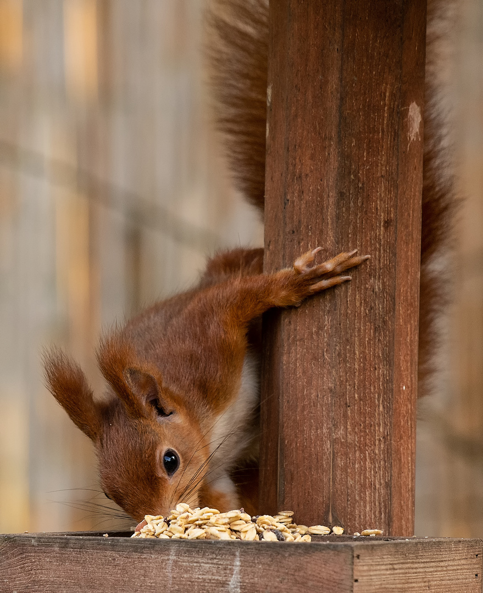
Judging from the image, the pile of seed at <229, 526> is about 0.097 metres long.
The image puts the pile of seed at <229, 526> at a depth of 0.529 metres.
